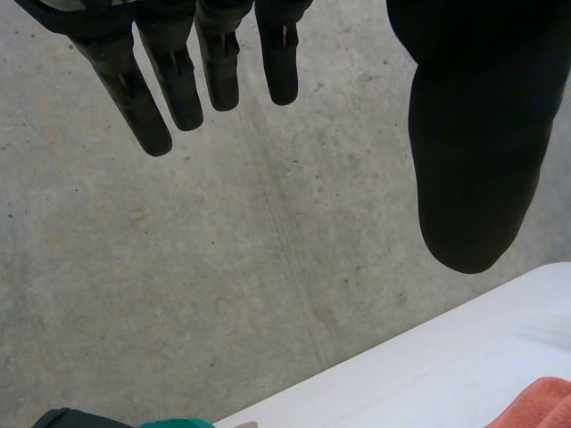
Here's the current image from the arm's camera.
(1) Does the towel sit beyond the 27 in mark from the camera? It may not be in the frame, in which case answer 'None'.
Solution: No.
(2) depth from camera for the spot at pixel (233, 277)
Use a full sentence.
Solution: In this image, the depth of the spot at pixel (233, 277) is roughly 26.7 in.
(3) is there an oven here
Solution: No.
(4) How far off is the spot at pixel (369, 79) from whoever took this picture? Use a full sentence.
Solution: The camera sees the spot at pixel (369, 79) at a depth of 31.5 in.
